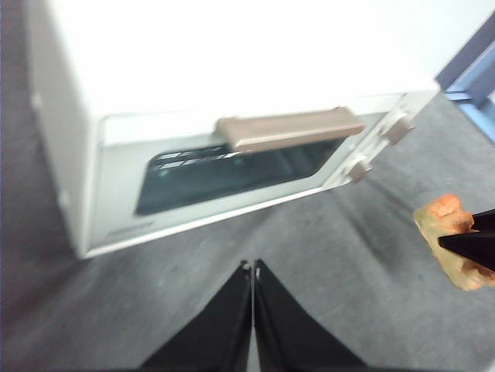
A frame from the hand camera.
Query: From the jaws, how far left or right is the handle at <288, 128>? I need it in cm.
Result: Right: 2.5 cm
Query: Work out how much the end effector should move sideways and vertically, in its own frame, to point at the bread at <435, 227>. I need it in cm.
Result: Right: 19.2 cm / down: 10.1 cm
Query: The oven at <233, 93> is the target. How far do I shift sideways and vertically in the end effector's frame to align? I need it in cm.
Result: Left: 1.5 cm / up: 4.7 cm
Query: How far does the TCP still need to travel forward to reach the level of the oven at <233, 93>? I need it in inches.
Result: 5.5 in
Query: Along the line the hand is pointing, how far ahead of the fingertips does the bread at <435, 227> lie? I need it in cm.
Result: 23.1 cm
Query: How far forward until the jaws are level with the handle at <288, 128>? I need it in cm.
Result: 15.2 cm
